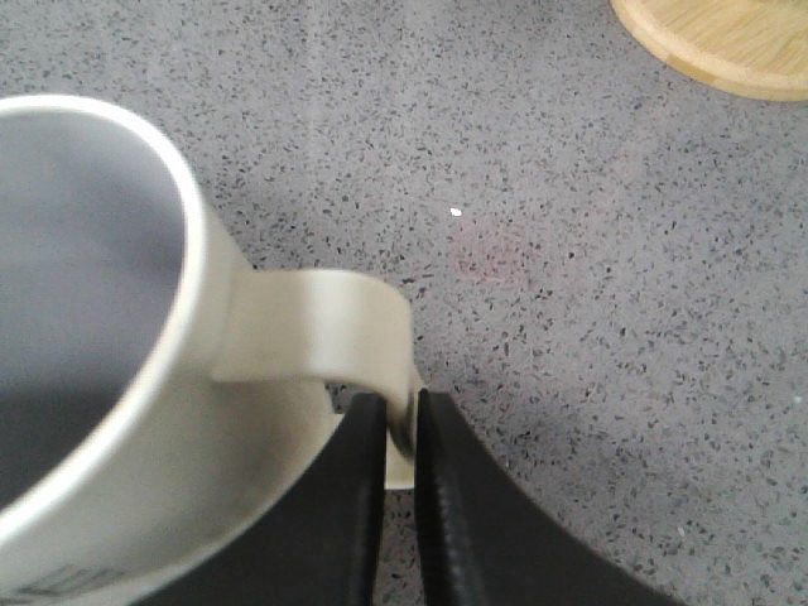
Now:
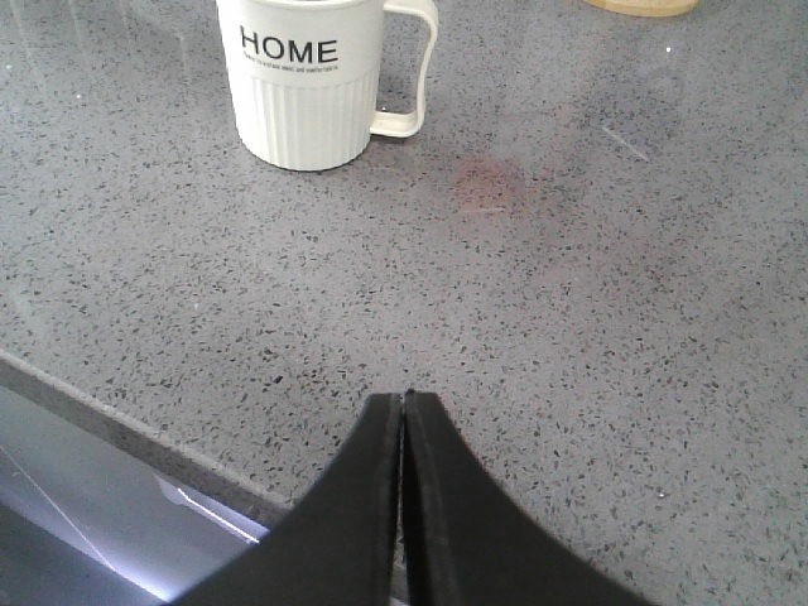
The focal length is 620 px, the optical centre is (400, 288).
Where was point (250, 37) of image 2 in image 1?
out of view
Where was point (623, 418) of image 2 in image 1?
out of view
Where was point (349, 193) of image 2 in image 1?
out of view
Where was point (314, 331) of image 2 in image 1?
out of view
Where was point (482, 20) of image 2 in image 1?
[502, 151]
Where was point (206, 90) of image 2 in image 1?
out of view
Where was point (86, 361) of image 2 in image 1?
out of view
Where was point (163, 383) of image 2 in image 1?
out of view
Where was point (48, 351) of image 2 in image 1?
out of view
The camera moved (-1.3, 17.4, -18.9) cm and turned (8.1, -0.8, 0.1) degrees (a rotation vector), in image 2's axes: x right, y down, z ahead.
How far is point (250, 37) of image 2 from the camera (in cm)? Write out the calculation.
Match in image 1: out of view, so can't triangulate
Depth: about 27.6 cm
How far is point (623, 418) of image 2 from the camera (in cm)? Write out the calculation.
Match in image 1: out of view, so can't triangulate
Depth: about 25.3 cm
